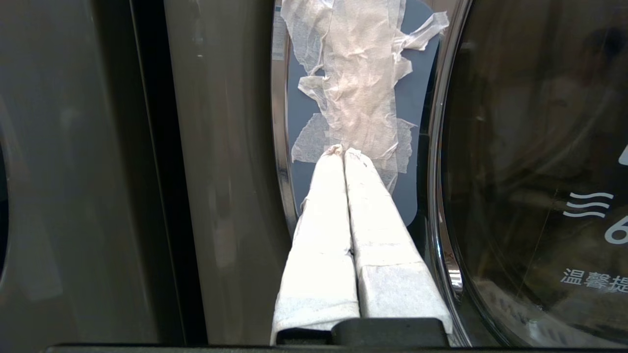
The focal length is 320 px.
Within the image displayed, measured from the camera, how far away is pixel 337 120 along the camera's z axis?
0.513 ft

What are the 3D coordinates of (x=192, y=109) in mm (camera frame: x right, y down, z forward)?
(-64, -37, 168)

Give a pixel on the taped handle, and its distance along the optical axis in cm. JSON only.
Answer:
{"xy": [360, 97], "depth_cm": 15.4}

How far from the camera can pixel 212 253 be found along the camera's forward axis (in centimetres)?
19.9

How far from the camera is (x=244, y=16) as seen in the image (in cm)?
15.1

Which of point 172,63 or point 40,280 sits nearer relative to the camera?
point 172,63

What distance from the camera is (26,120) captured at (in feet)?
0.53

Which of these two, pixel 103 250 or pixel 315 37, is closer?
pixel 315 37

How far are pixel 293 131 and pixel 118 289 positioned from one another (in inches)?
5.85

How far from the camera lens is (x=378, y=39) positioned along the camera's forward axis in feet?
0.49

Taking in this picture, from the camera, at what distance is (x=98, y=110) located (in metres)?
0.16

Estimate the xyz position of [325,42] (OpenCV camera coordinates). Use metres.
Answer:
(0.005, -0.063, 0.147)

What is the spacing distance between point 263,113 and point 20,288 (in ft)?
0.61

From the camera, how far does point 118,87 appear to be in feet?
0.52

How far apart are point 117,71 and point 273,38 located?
0.08m

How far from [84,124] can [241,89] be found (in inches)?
3.23

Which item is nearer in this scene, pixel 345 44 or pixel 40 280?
pixel 345 44

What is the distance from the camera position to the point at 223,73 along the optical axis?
16.1cm
